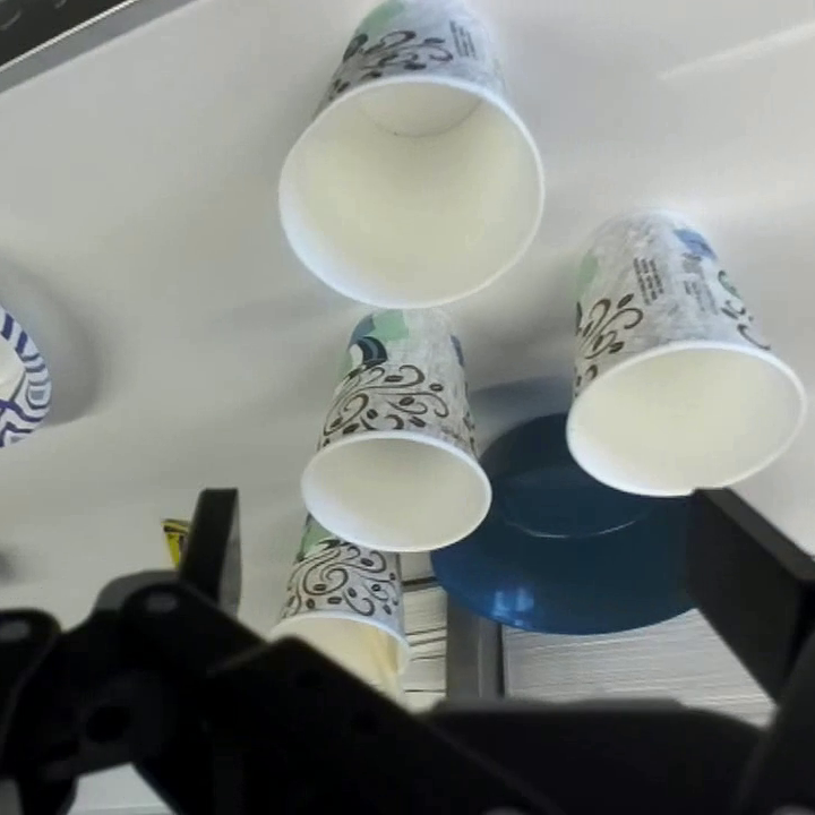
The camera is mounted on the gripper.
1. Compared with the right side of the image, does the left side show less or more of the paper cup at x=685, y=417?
less
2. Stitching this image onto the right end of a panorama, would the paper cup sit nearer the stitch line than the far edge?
no
